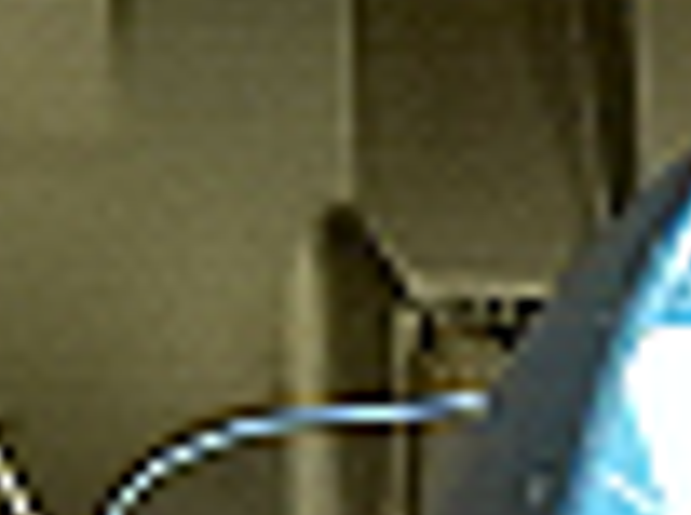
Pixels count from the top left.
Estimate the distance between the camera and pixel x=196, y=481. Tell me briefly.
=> Looks like 545 mm.
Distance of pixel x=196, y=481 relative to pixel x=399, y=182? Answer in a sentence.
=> My estimate is 181 mm.
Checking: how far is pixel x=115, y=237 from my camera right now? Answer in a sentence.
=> It's roughly 534 mm from the lens.
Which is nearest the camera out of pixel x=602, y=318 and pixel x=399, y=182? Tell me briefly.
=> Pixel x=602, y=318, by the look of it.
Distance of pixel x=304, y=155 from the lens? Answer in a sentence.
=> It's 584 mm away.
